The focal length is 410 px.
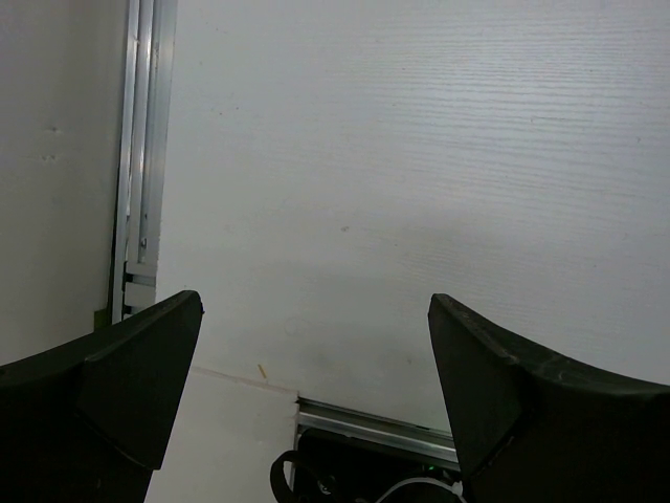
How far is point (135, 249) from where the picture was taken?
0.365m

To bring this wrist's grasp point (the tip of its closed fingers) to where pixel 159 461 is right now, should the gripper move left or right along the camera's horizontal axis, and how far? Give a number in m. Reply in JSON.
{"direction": "left", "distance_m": 0.043}

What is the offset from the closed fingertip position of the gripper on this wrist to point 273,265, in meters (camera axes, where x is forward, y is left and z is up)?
(0.163, 0.035, 0.009)

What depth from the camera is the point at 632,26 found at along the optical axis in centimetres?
23.9

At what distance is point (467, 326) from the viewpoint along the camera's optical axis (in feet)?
0.352

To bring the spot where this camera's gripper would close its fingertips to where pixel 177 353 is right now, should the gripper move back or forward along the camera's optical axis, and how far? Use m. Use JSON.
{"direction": "back", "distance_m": 0.019}

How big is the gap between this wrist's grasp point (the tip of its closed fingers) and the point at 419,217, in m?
0.154

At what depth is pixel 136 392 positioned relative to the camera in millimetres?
104

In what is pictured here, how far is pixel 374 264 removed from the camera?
0.292 metres

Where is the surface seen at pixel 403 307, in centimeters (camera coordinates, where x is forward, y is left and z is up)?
(29.0, -5.4, -3.7)

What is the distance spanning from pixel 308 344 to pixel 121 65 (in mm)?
308

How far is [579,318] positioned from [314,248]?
182mm

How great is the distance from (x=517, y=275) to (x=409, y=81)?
5.78 inches

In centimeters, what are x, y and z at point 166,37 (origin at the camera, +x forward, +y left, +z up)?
(33.1, 13.0, 17.8)

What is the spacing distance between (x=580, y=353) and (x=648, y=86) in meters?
0.167

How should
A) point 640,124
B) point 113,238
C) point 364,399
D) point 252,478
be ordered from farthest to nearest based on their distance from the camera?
point 113,238 → point 252,478 → point 364,399 → point 640,124

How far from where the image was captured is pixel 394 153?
0.922ft

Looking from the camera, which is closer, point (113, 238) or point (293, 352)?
point (293, 352)

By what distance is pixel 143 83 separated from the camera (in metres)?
0.355

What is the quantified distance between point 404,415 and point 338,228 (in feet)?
0.470

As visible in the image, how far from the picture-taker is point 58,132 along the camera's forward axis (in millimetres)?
333

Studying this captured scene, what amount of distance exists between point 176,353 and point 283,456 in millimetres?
218

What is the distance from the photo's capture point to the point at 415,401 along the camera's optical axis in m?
0.294

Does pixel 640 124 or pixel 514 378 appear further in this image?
pixel 640 124

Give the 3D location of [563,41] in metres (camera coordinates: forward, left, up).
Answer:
(0.248, -0.145, 0.131)

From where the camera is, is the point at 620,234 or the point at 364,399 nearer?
the point at 620,234

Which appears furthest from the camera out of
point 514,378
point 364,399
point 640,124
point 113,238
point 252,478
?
point 113,238
